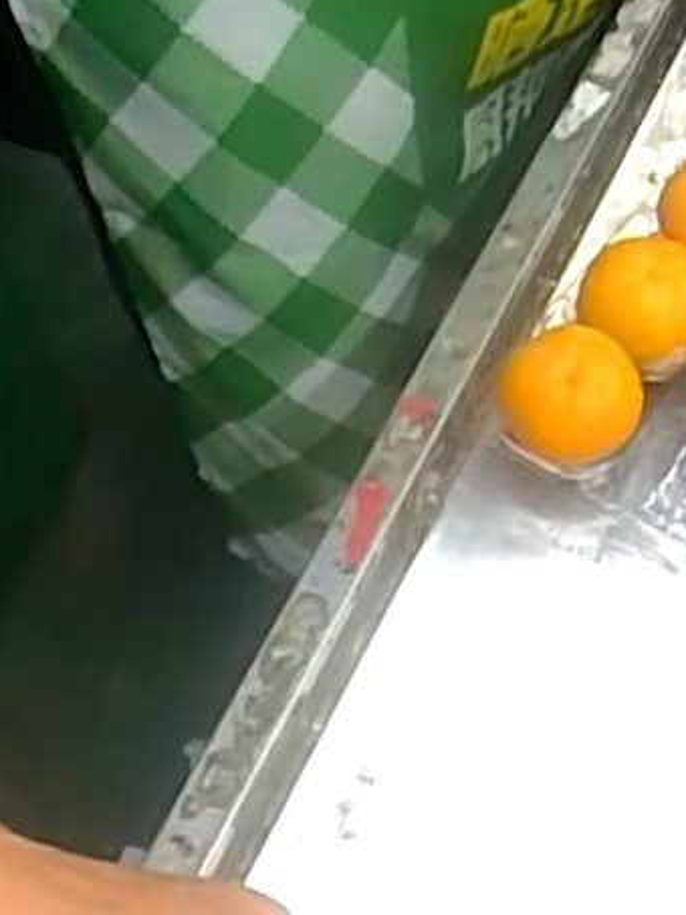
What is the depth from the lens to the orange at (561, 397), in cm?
49.1
